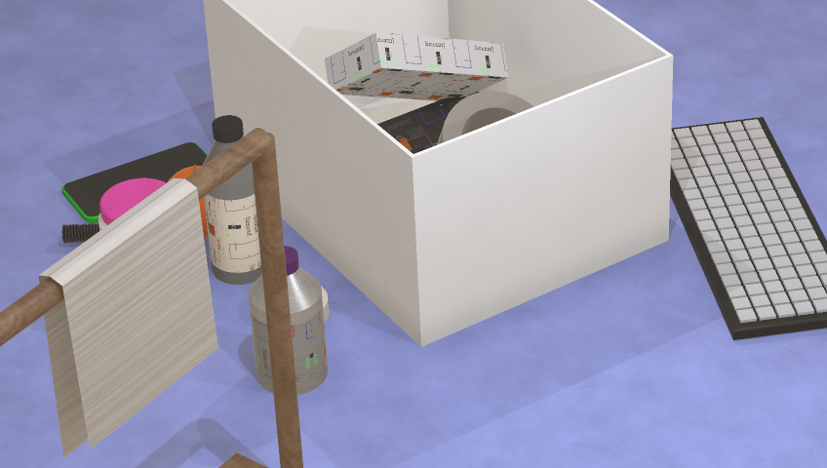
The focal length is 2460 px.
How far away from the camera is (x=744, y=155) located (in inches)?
102.18

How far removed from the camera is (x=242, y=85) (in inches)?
99.70

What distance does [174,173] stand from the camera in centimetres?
262.7

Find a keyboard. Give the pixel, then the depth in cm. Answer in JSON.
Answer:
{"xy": [750, 227], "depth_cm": 248.9}

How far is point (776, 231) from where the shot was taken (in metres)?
2.49

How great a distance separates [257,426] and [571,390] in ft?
0.97

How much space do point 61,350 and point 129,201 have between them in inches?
22.10

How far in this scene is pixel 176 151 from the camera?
8.730ft

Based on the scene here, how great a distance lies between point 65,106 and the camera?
275.9 centimetres

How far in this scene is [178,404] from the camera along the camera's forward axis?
2324mm

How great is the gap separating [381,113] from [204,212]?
301 mm

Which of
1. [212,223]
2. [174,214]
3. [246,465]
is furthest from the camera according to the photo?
[212,223]

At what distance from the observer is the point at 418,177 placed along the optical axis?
2269 millimetres

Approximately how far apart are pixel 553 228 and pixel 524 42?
0.29 m

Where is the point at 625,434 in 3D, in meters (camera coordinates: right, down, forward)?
(0.195, 0.184, 2.262)

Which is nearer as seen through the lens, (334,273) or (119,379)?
(119,379)

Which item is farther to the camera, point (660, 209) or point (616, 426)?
point (660, 209)

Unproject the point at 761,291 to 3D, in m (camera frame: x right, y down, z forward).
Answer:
(0.339, 0.056, 2.402)
